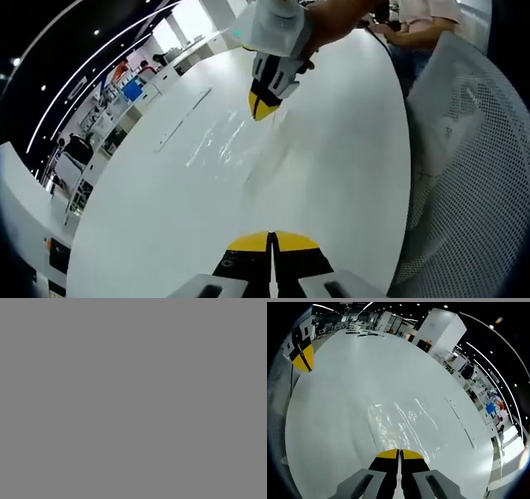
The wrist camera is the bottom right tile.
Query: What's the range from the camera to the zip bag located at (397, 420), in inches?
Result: Around 7.8 inches
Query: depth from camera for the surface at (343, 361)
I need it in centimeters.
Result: Around 24.0 centimeters
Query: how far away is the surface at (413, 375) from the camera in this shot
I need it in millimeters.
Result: Around 373 millimeters
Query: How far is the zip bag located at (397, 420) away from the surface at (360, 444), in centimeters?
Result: Around 9.9 centimeters
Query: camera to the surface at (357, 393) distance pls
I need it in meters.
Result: Around 0.193 meters
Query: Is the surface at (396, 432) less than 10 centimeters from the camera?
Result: No
